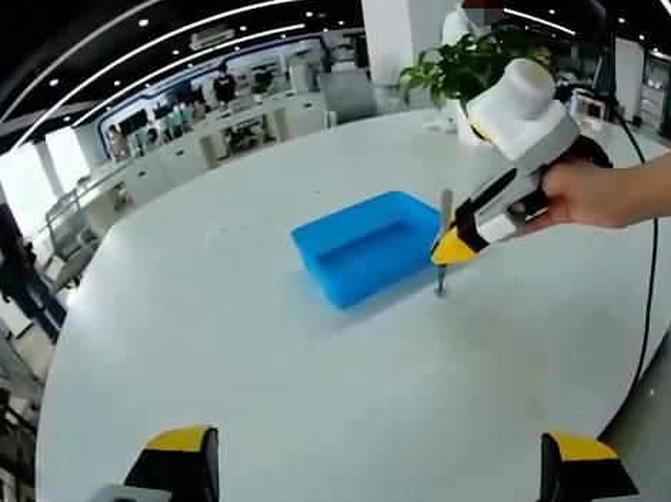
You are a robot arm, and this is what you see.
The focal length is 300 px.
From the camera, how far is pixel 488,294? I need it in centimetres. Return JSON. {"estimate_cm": 30.7}
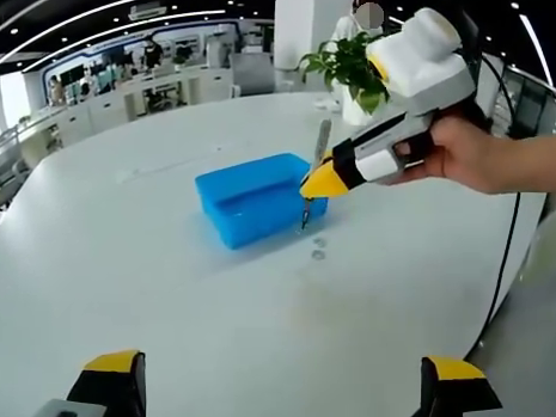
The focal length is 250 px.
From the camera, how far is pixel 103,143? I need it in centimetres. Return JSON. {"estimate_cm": 70.4}
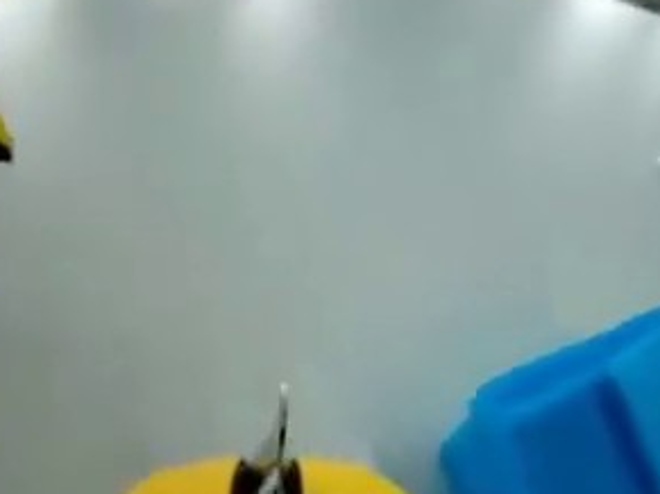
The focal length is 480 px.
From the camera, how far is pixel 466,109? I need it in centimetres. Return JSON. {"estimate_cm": 34.5}
